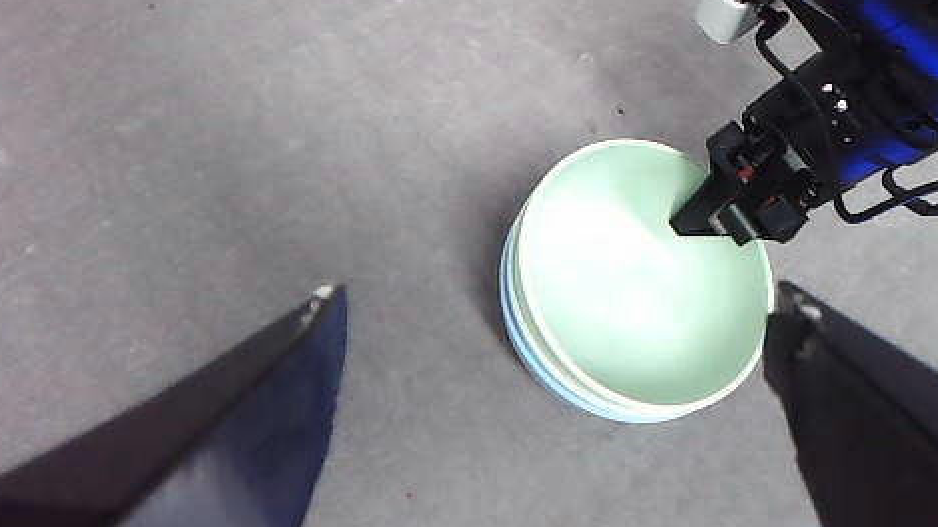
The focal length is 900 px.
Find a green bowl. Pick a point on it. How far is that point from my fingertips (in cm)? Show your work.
Where the fingertips would meet: at (558, 316), depth ≈ 13.3 cm
Green bowl: at (653, 312), depth ≈ 48.0 cm
Ahead = object depth - fingertip depth = 48.0 - 13.3 = 34.7 cm
Right of the fingertips ≈ 5.0 cm
Down from the fingertips ≈ 6.8 cm
Straight-line distance = sqrt(ahead^2 + right^2 + down^2) = sqrt(34.7^2 + 5.0^2 + 6.8^2) = 35.7 cm
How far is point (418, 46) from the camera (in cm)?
61.0
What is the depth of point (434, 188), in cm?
55.3
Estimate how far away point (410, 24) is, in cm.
61.9
